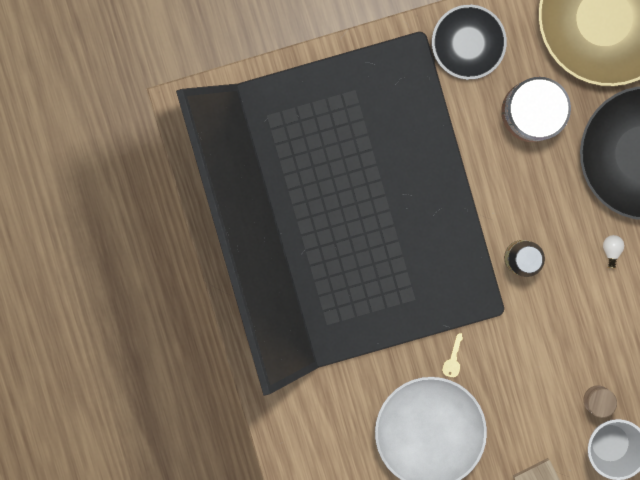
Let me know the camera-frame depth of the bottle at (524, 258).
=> roughly 2.93 metres
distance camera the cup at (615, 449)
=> roughly 3.04 metres
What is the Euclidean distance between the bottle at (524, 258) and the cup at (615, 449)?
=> roughly 0.28 metres
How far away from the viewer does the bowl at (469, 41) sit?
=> roughly 3.03 metres
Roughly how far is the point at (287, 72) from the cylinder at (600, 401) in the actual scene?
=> roughly 0.54 metres
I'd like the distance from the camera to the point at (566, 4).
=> roughly 3.02 metres
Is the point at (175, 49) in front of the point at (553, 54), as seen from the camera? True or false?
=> false
